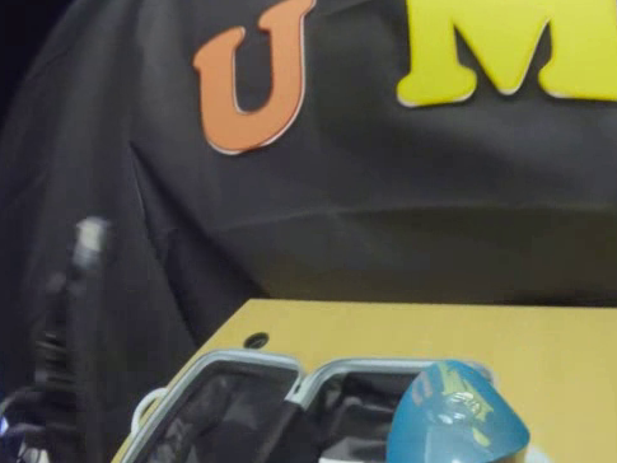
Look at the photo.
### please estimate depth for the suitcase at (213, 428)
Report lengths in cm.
Close to 51.6 cm.

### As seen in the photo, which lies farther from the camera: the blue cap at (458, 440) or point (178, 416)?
Probably point (178, 416).

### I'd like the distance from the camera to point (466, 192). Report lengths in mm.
About 606 mm.

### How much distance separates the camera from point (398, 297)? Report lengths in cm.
Maybe 77.5 cm.

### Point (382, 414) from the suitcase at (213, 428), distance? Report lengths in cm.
My estimate is 26.1 cm.

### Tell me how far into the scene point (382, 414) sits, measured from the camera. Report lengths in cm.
It's 43.9 cm away.

